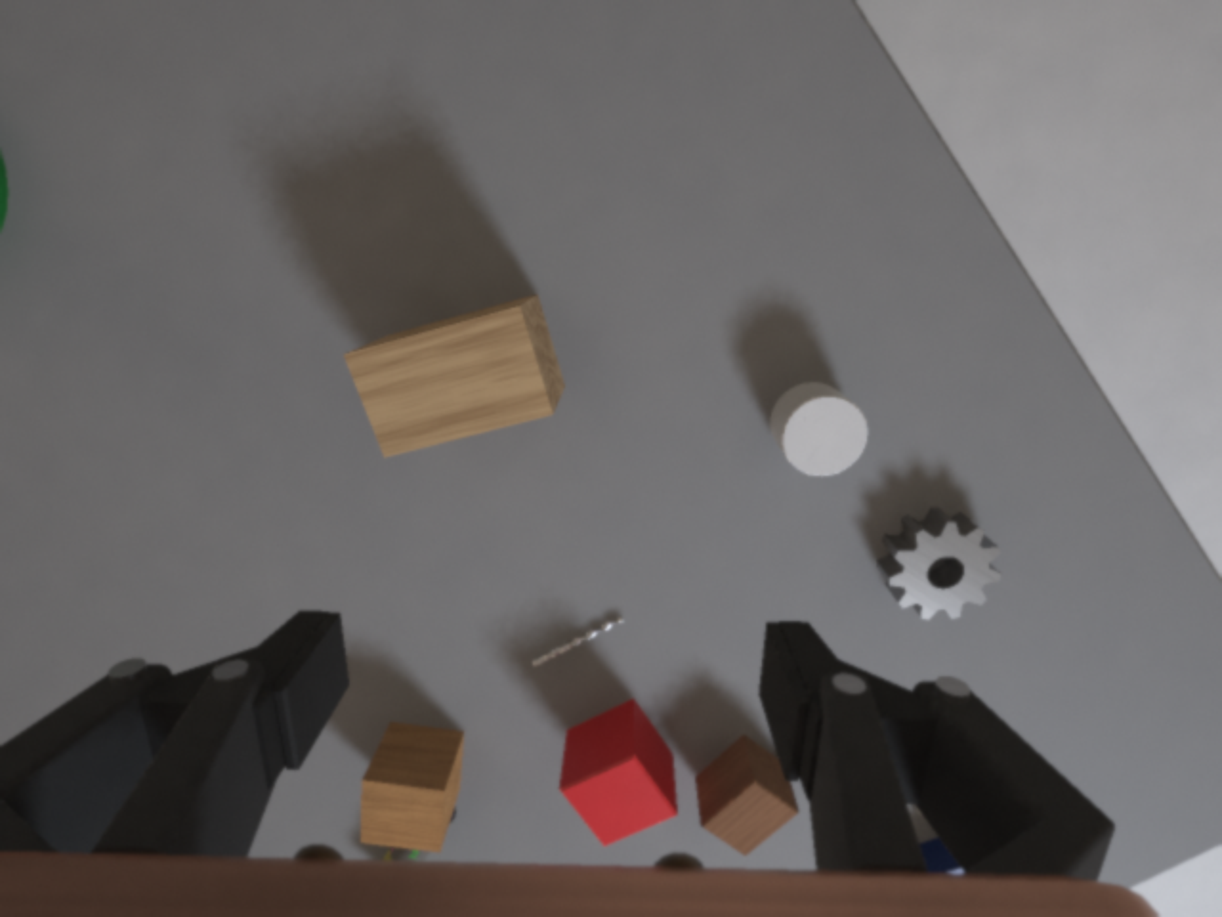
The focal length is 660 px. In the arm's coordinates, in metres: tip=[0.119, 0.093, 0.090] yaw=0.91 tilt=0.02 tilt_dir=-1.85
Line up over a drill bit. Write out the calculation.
Drill bit: at (575, 642)
Spot straight below the gripper: (597, 414)
Offset right in the picture: about -0.009 m
Offset up in the picture: about -0.109 m
Picture right, in the arm's axes = (cos(yaw), sin(yaw)) = (cos(0.91), sin(0.91)) = (0.614, 0.790)
Picture up, in the arm's axes = (-sin(yaw), cos(yaw)) = (-0.790, 0.614)
Move = offset right * picture right + offset up * picture up = -0.009 * (0.614, 0.790) + (-0.109) * (-0.790, 0.614) = (0.081, -0.074) m
Goal = tip + move = (0.119, 0.093) + (0.081, -0.074) = (0.200, 0.019) m
Length of the move = sqrt(0.081^2 + (-0.074)^2) = 0.110 m
Lined up before the move (within 0.02 m)? 0.110 >= 0.02, so no
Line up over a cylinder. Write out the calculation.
Cylinder: at (818, 428)
Spot straight below the gripper: (597, 414)
Offset right in the picture: about 0.085 m
Offset up in the picture: about 0.004 m
Picture right, in the arm's axes = (cos(yaw), sin(yaw)) = (cos(0.91), sin(0.91)) = (0.614, 0.790)
Picture up, in the arm's axes = (-sin(yaw), cos(yaw)) = (-0.790, 0.614)
Move = offset right * picture right + offset up * picture up = 0.085 * (0.614, 0.790) + 0.004 * (-0.790, 0.614) = (0.049, 0.070) m
Goal = tip + move = (0.119, 0.093) + (0.049, 0.070) = (0.168, 0.163) m
Length of the move = sqrt(0.049^2 + 0.070^2) = 0.085 m
Lined up before the move (within 0.02 m)? 0.085 >= 0.02, so no
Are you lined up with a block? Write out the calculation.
Block: at (459, 377)
Spot straight below the gripper: (597, 414)
Offset right in the picture: about -0.046 m
Offset up in the picture: about 0.025 m
Picture right, in the arm's axes = (cos(yaw), sin(yaw)) = (cos(0.91), sin(0.91)) = (0.614, 0.790)
Picture up, in the arm's axes = (-sin(yaw), cos(yaw)) = (-0.790, 0.614)
Move = offset right * picture right + offset up * picture up = -0.046 * (0.614, 0.790) + 0.025 * (-0.790, 0.614) = (-0.048, -0.021) m
Goal = tip + move = (0.119, 0.093) + (-0.048, -0.021) = (0.071, 0.072) m
Length of the move = sqrt((-0.048)^2 + (-0.021)^2) = 0.052 m
Lined up (within 0.02 m)? 0.052 >= 0.02, so no
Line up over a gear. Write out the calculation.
Gear: at (946, 577)
Spot straight below the gripper: (597, 414)
Offset right in the picture: about 0.152 m
Offset up in the picture: about -0.065 m
Picture right, in the arm's axes = (cos(yaw), sin(yaw)) = (cos(0.91), sin(0.91)) = (0.614, 0.790)
Picture up, in the arm's axes = (-sin(yaw), cos(yaw)) = (-0.790, 0.614)
Move = offset right * picture right + offset up * picture up = 0.152 * (0.614, 0.790) + (-0.065) * (-0.790, 0.614) = (0.145, 0.080) m
Goal = tip + move = (0.119, 0.093) + (0.145, 0.080) = (0.264, 0.173) m
Length of the move = sqrt(0.145^2 + 0.080^2) = 0.166 m
Lined up before the move (within 0.02 m)? 0.166 >= 0.02, so no
